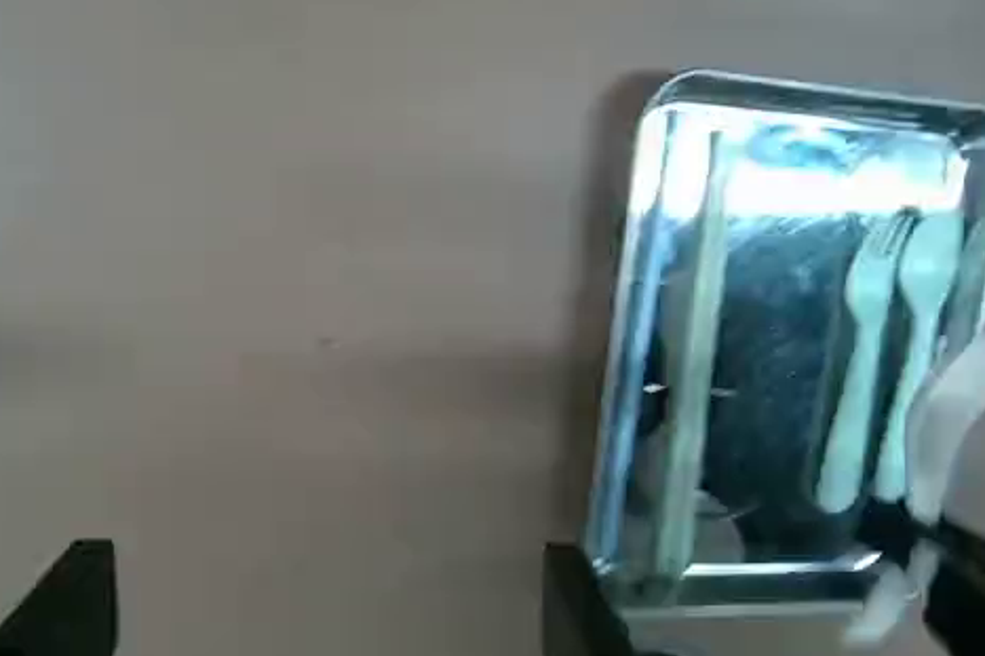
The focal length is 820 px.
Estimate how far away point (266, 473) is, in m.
0.381
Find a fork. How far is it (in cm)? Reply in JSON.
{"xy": [867, 294], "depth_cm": 42.2}
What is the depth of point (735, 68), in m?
0.392
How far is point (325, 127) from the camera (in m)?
0.362
